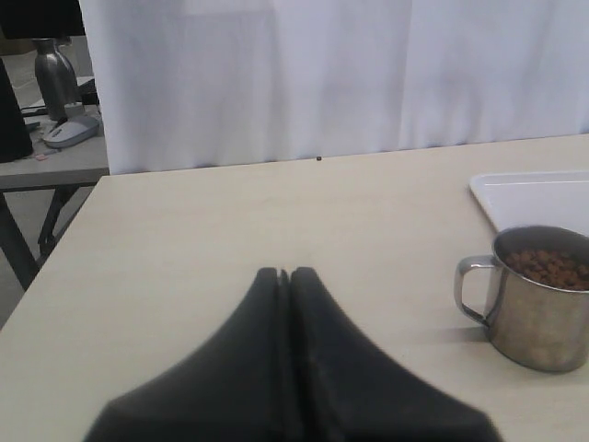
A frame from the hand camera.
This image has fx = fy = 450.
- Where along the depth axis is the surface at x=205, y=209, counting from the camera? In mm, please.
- 571 millimeters
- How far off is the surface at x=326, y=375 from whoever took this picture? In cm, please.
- 6.7 centimeters
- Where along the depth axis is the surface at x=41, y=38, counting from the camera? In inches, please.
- 30.4 inches
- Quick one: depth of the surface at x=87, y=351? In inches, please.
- 14.8 inches
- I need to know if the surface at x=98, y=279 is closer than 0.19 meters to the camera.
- nope
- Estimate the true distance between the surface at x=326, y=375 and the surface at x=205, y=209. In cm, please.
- 51.7 centimeters
